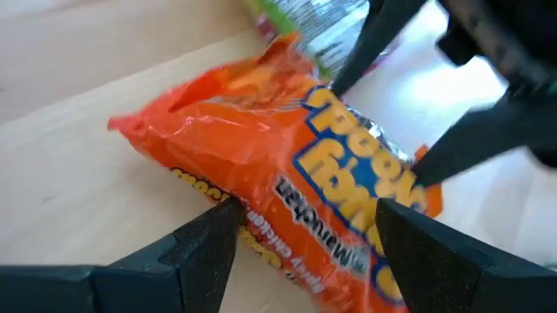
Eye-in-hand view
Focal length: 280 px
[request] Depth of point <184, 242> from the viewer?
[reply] ~6.9 centimeters
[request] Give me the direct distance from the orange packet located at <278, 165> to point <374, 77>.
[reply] ~18.7 centimeters
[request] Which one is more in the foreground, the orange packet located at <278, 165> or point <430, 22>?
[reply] The orange packet located at <278, 165>
